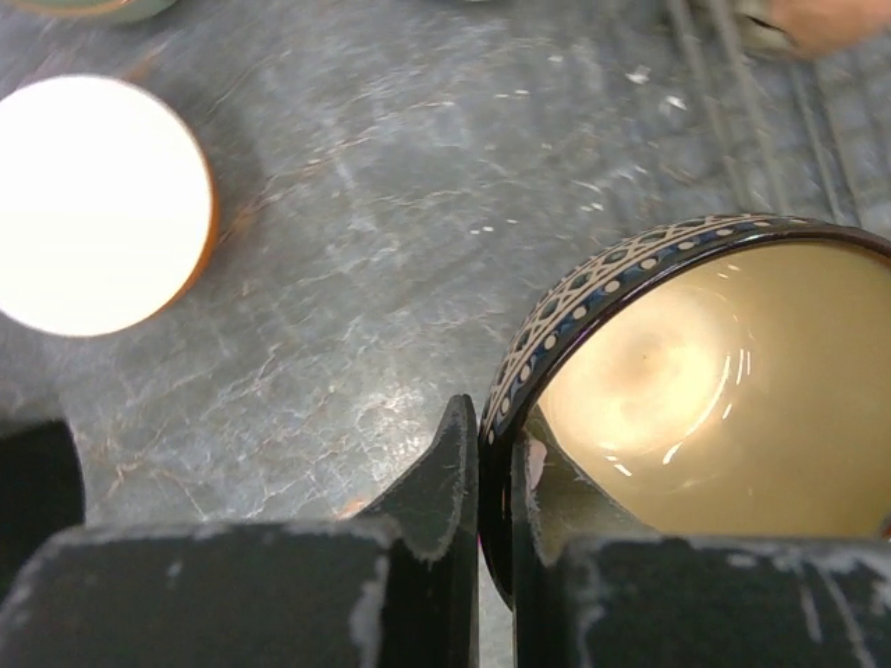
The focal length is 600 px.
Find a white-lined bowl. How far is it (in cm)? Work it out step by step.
Pixel: (81, 205)
Endpoints: (7, 96), (152, 314)
Size in pixels = sqrt((152 - 7)^2 + (314 - 96)^2) = 262 px
Actual size ≈ 11.8 cm
Depth = focal length * actual size / size in pixels = 600 * 11.8 / 262 = 27.0 cm
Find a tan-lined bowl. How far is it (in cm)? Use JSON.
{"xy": [742, 376], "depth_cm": 17.2}
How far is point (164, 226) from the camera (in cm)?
27.2
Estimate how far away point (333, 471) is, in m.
0.328
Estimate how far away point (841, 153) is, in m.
0.331
